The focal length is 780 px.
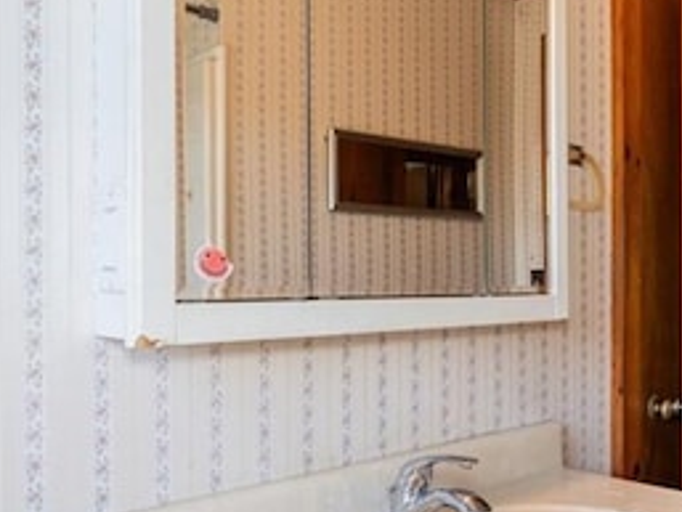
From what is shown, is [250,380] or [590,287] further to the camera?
[590,287]

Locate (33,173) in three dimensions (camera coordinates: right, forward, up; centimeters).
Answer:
(-33, 100, 9)

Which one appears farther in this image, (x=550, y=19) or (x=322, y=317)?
(x=550, y=19)

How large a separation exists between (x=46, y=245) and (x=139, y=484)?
308 millimetres

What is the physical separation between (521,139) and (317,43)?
17.4 inches

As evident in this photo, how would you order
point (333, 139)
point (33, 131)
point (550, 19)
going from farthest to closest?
point (550, 19)
point (333, 139)
point (33, 131)

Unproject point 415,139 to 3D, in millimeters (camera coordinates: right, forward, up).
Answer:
(129, 1298, 190)

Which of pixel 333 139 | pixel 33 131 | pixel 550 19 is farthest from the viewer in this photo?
pixel 550 19

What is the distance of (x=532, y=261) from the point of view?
1415 millimetres

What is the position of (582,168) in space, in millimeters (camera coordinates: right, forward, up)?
(506, 1576, 185)

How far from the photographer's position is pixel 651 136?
1.76 metres

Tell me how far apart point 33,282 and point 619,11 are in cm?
126

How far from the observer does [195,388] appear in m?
1.09

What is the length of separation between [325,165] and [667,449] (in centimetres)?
118

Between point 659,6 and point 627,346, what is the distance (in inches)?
33.0

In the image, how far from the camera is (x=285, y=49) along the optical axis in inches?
45.4

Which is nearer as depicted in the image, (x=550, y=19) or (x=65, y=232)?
(x=65, y=232)

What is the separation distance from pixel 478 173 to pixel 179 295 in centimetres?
59

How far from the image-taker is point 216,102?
3.56ft

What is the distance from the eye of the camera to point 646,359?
5.67 feet

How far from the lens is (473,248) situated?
1.35m

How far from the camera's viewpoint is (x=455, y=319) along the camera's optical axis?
1262 mm

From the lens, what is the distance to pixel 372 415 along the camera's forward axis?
125cm
